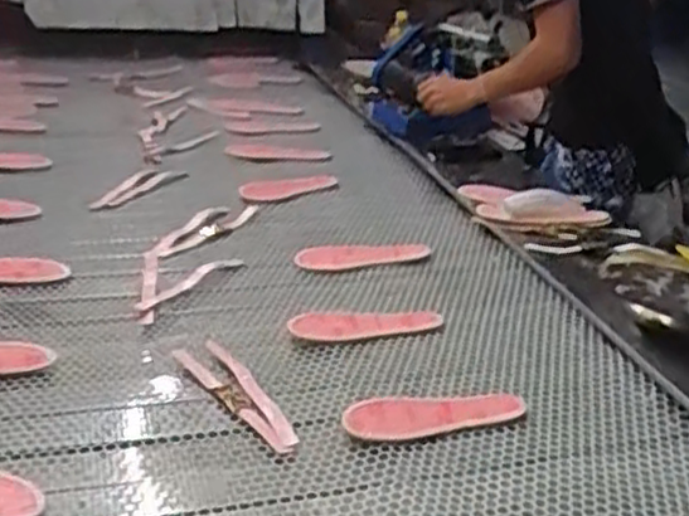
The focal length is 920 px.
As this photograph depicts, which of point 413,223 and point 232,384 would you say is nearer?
point 232,384

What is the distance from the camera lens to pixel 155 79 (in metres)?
2.556

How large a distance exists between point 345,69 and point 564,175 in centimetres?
85.6

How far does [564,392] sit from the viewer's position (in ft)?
3.884

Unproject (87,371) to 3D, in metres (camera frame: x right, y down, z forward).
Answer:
(-0.336, 0.149, 1.216)

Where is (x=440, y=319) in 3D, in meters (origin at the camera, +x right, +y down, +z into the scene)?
(0.142, 0.091, 1.358)

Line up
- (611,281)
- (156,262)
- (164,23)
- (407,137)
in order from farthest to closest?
(164,23) → (407,137) → (156,262) → (611,281)

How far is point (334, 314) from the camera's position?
1.326 meters

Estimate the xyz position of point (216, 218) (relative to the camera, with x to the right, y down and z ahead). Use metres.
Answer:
(-0.231, -0.071, 1.663)

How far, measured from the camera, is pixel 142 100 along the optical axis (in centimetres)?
245.7

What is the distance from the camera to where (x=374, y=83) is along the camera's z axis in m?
2.323

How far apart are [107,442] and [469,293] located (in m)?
0.627

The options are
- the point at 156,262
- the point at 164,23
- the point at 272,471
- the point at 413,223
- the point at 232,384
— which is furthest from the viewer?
the point at 164,23

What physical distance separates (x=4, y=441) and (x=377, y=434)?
422 millimetres

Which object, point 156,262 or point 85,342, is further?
point 156,262

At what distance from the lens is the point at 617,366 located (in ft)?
4.098

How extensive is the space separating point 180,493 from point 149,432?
118mm

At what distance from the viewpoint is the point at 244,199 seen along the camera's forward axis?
5.622ft

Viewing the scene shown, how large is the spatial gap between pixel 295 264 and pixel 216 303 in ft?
0.501

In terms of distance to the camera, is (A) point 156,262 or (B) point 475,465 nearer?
(B) point 475,465

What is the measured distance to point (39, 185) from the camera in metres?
1.884

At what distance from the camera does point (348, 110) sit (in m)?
2.289

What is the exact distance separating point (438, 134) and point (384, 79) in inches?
8.24
